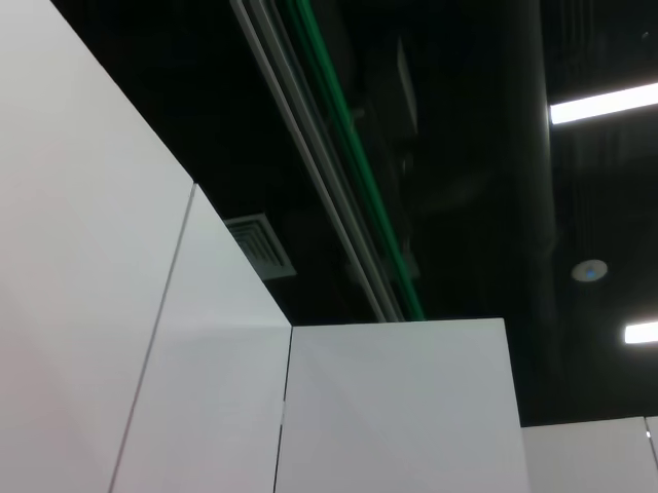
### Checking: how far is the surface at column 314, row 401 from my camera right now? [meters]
About 1.10 metres.

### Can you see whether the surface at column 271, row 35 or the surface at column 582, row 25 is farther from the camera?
The farther one is the surface at column 582, row 25.

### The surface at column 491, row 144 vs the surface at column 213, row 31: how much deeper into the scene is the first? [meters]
The gap is 0.63 metres.

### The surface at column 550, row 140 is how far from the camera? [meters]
Close to 2.89 metres.

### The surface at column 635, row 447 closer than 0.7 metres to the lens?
no

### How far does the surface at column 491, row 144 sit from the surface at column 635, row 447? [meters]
Around 1.67 metres, point to point.

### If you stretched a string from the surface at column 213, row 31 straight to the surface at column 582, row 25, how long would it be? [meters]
Approximately 1.42 metres.

